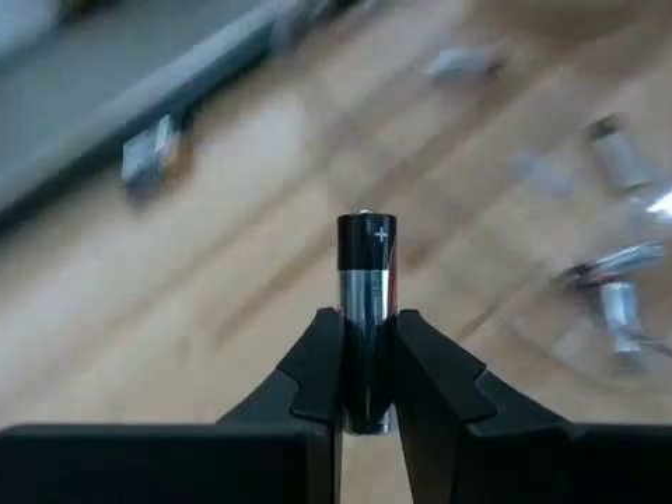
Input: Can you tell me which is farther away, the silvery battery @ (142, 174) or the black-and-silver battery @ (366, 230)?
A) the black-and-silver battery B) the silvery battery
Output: B
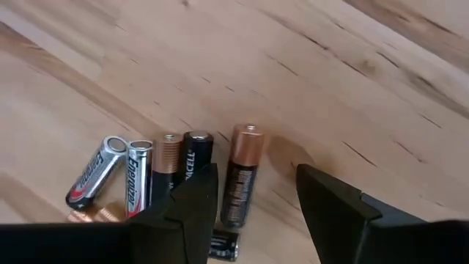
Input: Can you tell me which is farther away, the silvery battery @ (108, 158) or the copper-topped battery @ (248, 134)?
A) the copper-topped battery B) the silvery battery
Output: B
